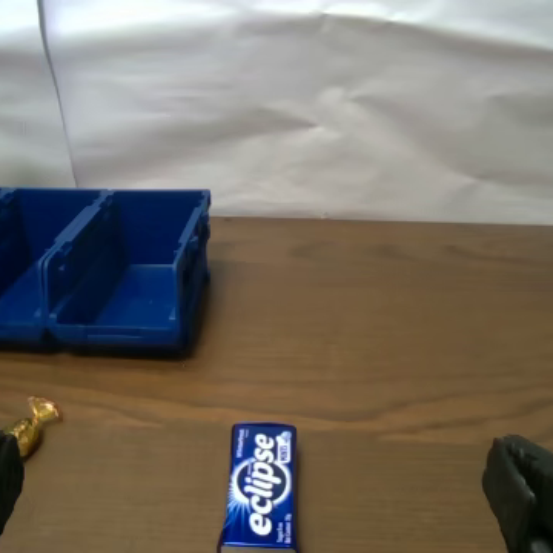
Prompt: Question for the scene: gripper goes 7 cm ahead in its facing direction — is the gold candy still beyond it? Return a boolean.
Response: true

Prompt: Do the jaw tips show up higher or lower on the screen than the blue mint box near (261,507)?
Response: higher

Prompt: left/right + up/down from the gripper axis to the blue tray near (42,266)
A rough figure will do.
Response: left by 16 cm; down by 9 cm

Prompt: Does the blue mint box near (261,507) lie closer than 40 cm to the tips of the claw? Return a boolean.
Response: true

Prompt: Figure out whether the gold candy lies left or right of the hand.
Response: left

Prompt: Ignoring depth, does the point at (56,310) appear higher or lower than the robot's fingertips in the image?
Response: higher

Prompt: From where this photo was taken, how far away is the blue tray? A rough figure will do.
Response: 36 cm

